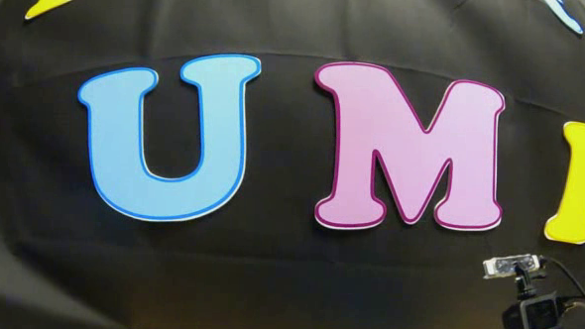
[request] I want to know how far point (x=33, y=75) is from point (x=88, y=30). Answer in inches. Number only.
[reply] 6.8
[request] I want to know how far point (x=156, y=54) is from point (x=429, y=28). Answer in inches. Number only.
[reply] 19.8
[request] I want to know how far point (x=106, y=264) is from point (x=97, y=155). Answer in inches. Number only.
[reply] 9.8
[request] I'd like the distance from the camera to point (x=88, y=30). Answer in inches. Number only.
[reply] 21.0
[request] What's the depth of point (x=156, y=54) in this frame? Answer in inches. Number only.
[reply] 20.6
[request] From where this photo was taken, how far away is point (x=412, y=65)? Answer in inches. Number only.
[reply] 20.1
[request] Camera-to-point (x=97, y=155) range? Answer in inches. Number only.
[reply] 20.0
